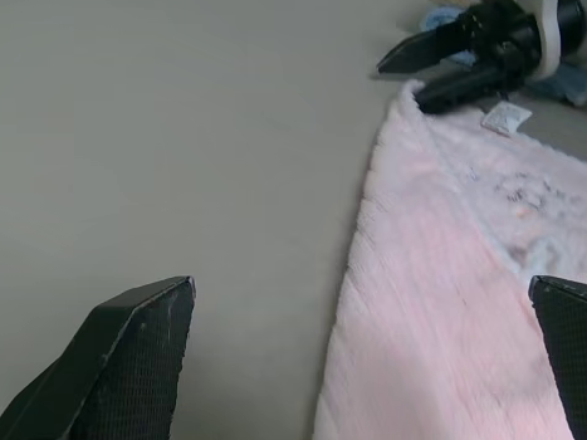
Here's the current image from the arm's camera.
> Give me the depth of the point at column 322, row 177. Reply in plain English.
Along the camera's viewing axis, the point at column 322, row 177 is 10.7 in out.
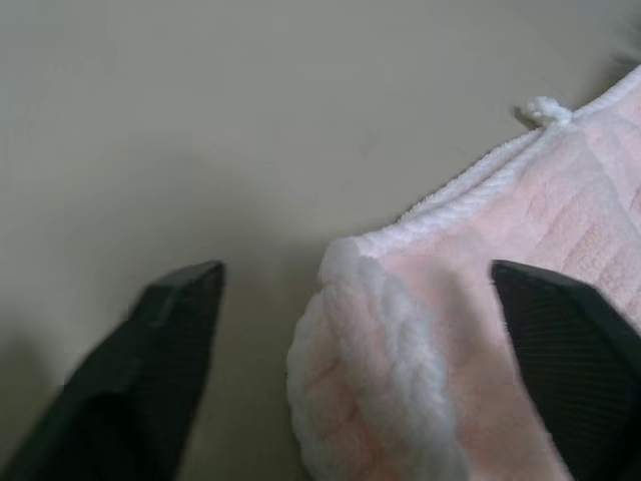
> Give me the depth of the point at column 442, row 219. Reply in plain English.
Along the camera's viewing axis, the point at column 442, row 219 is 5.4 in out.
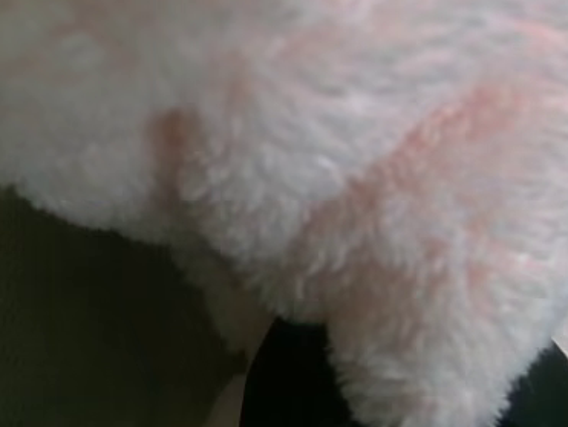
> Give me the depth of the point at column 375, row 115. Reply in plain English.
Along the camera's viewing axis, the point at column 375, row 115 is 2.1 in out.
